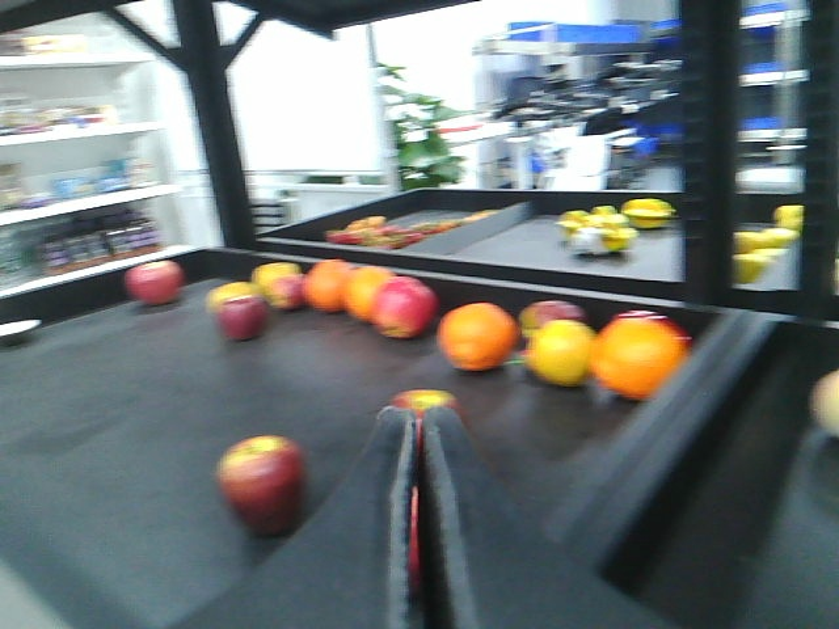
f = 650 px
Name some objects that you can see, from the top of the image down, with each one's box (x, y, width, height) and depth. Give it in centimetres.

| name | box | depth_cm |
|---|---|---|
| yellow fruit | [733, 252, 39, 32] | 106.7 |
| orange fruit | [303, 258, 50, 54] | 115.2 |
| orange fruit | [343, 266, 52, 55] | 108.1 |
| yellow fruit | [206, 282, 55, 30] | 113.8 |
| orange fruit | [437, 303, 82, 68] | 84.3 |
| orange fruit | [590, 318, 100, 82] | 73.2 |
| yellow fruit | [524, 320, 71, 67] | 77.9 |

